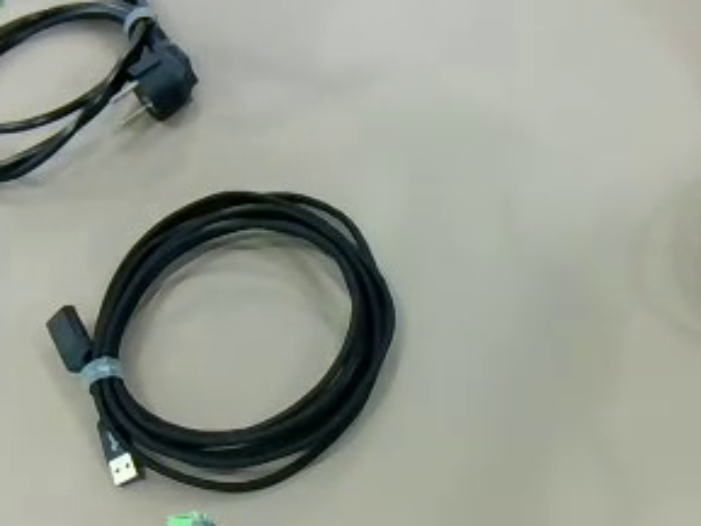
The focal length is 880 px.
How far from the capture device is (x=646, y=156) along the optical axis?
1.505 feet

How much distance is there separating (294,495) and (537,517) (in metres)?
0.11

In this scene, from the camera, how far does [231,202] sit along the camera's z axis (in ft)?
1.50

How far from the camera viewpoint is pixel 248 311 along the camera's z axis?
0.43 metres

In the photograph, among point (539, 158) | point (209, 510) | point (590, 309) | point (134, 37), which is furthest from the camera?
point (134, 37)

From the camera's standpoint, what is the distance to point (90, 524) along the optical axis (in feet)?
1.26

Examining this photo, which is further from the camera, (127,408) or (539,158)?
(539,158)

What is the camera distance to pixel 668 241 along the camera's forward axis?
429 millimetres

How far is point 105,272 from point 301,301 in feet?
0.36

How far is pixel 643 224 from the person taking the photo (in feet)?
1.43

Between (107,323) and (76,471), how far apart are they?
0.242ft

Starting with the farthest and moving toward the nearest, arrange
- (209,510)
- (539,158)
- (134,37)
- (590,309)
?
(134,37) > (539,158) > (590,309) > (209,510)

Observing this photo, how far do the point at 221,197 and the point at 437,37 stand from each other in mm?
170

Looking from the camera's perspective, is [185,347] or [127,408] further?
[185,347]

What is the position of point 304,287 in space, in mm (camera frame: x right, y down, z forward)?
(-23, 12, 439)

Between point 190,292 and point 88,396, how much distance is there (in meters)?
0.07

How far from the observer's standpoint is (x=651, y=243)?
0.43 m

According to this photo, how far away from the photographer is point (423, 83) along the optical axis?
0.50 m

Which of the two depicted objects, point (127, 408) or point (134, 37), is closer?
point (127, 408)

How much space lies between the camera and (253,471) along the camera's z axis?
1.276ft

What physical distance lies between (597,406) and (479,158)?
154 mm

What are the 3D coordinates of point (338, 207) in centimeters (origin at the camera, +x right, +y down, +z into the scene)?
(-0.7, -2.9, 46.4)

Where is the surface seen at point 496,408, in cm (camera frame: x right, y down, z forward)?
(6.6, 6.6, 39.2)
